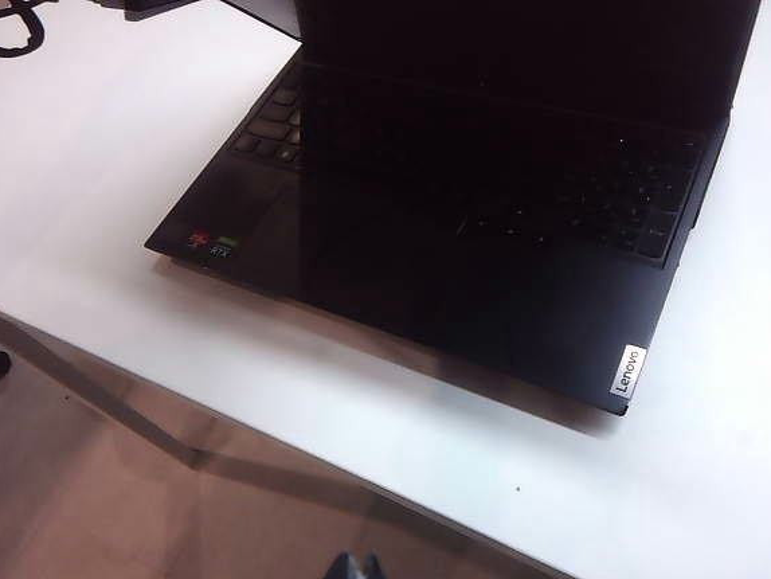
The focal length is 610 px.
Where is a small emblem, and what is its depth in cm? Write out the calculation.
Location: (631, 363)
Endpoints: (620, 395), (637, 346)
Apparent span = √((637 - 620)² + (395 - 346)²) = 52 px
True span ≈ 3.0 cm
Distance from the camera = focal length · true span / apparent span = 610 · 3.0 / 52 = 35.2 cm
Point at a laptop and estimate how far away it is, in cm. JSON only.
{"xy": [473, 180], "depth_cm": 43.2}
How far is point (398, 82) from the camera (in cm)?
50.0
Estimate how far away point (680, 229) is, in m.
0.380
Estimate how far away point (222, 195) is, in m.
0.470
